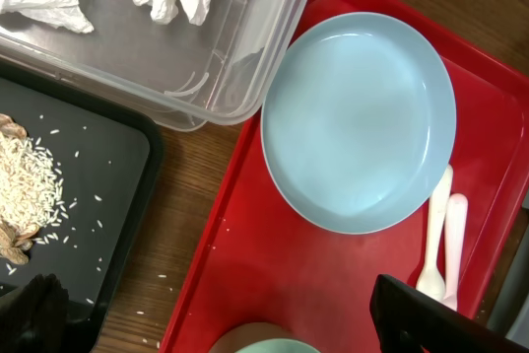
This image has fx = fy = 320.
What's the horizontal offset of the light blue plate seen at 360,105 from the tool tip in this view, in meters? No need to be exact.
right: 0.13
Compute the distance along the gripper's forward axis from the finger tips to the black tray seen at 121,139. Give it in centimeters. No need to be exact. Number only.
17
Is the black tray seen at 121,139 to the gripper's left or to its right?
left
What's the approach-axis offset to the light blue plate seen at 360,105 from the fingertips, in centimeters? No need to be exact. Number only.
22
